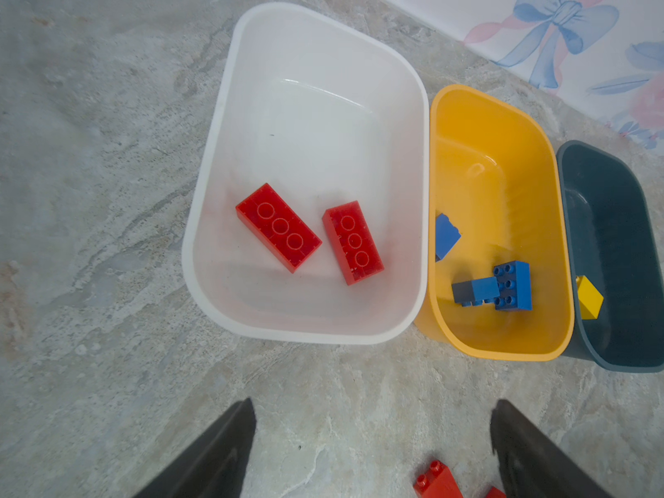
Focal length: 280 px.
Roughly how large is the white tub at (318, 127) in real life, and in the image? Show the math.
True size ≈ 24.5 cm
Edges: (287, 340), (356, 31)
Apparent size = sqrt((356 - 287)^2 + (340 - 31)^2) = 317 px
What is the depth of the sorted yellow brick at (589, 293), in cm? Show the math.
True size ≈ 4.4 cm
Edges: (588, 279), (593, 318)
Apparent size = sqrt((593 - 588)^2 + (318 - 279)^2) = 39 px
Distance = focal length * true size / apparent size = 280 * 4.4 / 39 = 31.6 cm
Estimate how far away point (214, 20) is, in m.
0.27
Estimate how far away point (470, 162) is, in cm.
34.8
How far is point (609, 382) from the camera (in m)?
0.36
